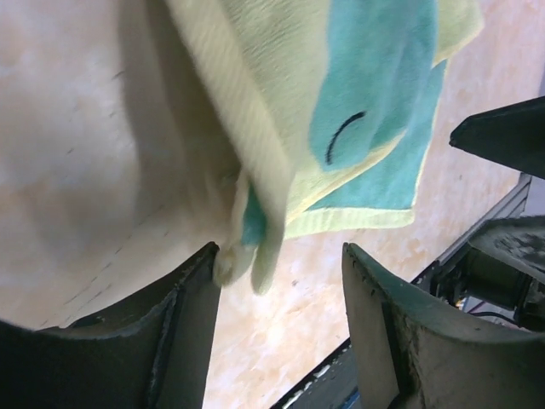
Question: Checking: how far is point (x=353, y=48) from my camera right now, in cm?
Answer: Estimated at 15.3 cm.

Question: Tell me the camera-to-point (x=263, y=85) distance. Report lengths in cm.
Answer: Somewhere near 13.6 cm.

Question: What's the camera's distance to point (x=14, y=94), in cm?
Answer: About 10.6 cm.

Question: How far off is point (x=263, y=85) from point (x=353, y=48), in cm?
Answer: Looks like 4.6 cm.

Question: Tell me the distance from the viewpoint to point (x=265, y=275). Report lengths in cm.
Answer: 15.5 cm, roughly.

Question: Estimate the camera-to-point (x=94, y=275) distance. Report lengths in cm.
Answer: Somewhere near 13.6 cm.

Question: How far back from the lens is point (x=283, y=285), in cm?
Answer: I'd estimate 21.9 cm.

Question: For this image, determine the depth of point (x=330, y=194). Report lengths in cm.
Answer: Close to 22.1 cm.

